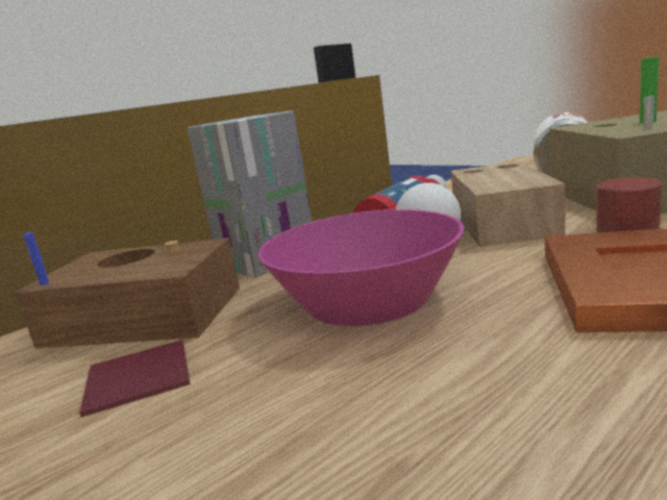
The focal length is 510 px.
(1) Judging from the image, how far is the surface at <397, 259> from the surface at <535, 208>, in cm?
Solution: 12.7
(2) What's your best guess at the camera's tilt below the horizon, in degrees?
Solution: 17
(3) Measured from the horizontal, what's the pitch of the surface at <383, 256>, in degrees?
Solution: 58
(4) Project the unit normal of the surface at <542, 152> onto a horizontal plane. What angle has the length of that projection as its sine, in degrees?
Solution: 89
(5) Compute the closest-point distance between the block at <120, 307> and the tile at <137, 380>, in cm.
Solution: 0.7
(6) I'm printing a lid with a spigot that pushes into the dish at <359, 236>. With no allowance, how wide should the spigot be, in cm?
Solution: 13.5
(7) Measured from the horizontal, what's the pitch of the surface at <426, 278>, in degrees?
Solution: 60
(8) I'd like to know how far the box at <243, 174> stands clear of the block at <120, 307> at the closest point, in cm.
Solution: 2.3
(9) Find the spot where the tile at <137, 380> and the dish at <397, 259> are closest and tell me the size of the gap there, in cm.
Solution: 7.2
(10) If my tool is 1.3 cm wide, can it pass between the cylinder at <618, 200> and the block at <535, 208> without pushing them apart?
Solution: yes
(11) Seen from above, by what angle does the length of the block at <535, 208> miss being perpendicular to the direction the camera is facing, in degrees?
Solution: 87
